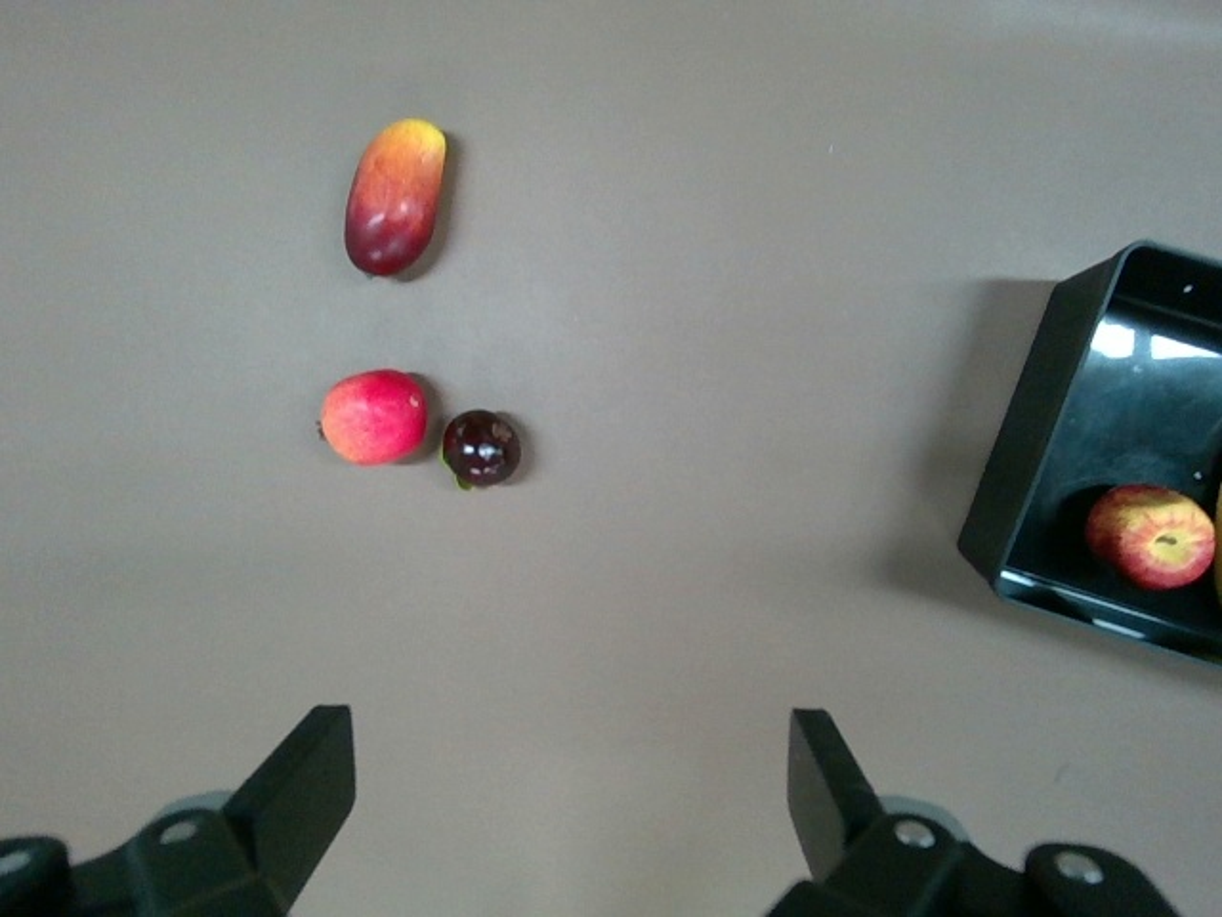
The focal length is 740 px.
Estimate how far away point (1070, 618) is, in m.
0.502
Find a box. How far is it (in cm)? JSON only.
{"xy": [1117, 392], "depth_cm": 55.5}
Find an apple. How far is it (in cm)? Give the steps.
Location: (1148, 530)
Edge pixels: (1123, 573), (1182, 494)
Apparent size = √((1182 − 1123)² + (573 − 494)²) = 99 px
Physical size ≈ 6.7 cm
Depth = focal length × physical size ÷ apparent size = 740 × 6.7 ÷ 99 = 50.1 cm
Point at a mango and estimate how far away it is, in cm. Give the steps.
Location: (396, 182)
Edge pixels: (379, 276), (408, 120)
Apparent size = √((408 − 379)² + (276 − 120)²) = 159 px
Physical size ≈ 11.6 cm
Depth = focal length × physical size ÷ apparent size = 740 × 11.6 ÷ 159 = 54.0 cm
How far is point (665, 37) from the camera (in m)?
0.561
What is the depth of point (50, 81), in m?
0.617
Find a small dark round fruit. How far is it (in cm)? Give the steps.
Location: (482, 447)
Edge pixels: (458, 415), (502, 480)
Apparent size = √((502 − 458)² + (480 − 415)²) = 78 px
Physical size ≈ 6.0 cm
Depth = focal length × physical size ÷ apparent size = 740 × 6.0 ÷ 78 = 56.9 cm
